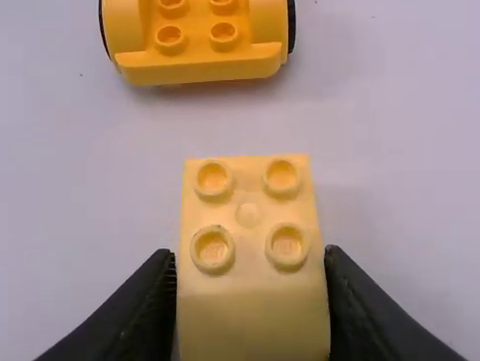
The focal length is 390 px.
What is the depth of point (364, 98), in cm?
13.0
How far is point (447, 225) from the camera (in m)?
0.107
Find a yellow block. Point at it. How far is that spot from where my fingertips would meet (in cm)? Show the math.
Where the fingertips would meet: pixel (248, 270), depth ≈ 9.5 cm
Yellow block: pixel (252, 302), depth ≈ 8.4 cm
Forward = object depth - fingertip depth = 8.4 - 9.5 = -1.1 cm
Right of the fingertips ≈ 0.1 cm
Down from the fingertips ≈ 0.3 cm
Straight-line distance = √(forward² + right² + down²) = √((-1.1)² + 0.1² + 0.3²) = 1.1 cm
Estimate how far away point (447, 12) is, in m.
0.150
